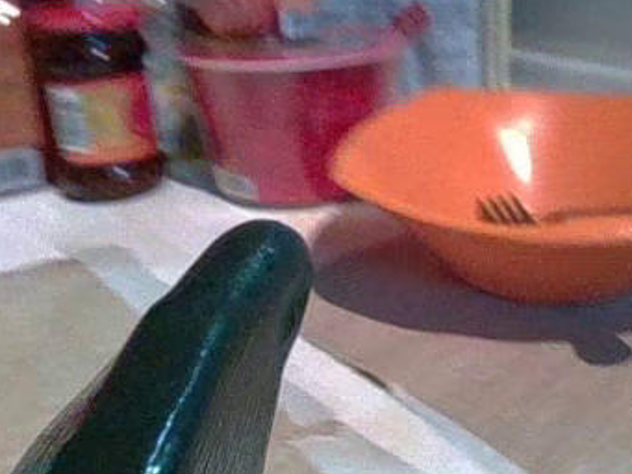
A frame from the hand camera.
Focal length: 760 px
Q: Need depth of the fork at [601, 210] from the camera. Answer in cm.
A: 35 centimetres
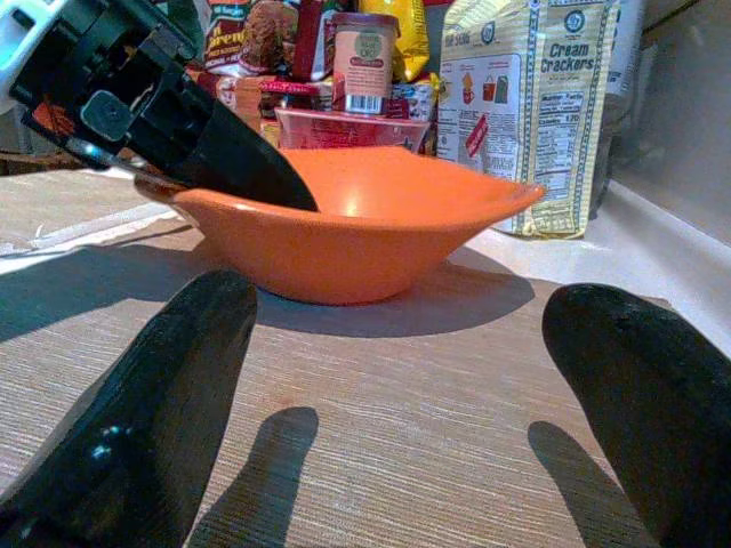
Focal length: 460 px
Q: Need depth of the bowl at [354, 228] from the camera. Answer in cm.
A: 15 centimetres
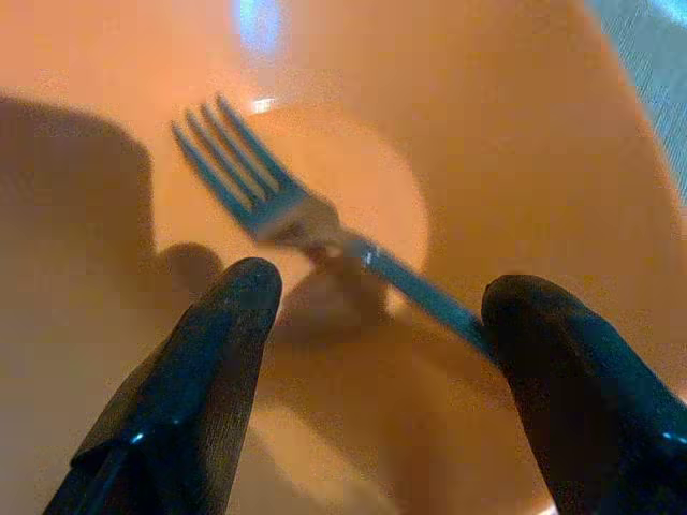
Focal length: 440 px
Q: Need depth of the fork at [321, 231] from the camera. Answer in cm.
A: 15 centimetres
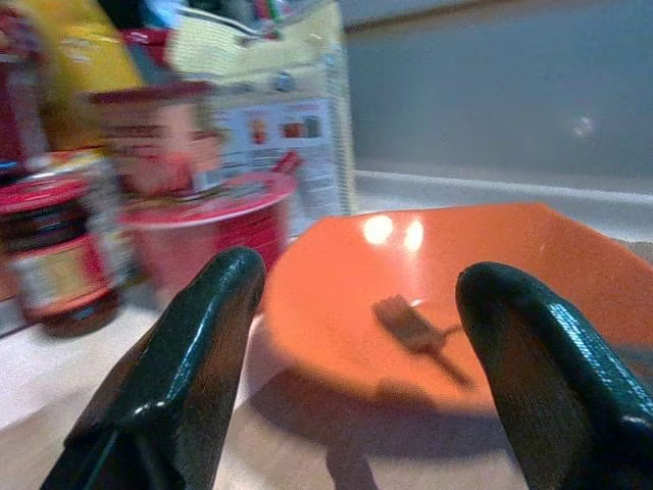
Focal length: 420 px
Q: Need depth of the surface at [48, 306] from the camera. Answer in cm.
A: 28 centimetres
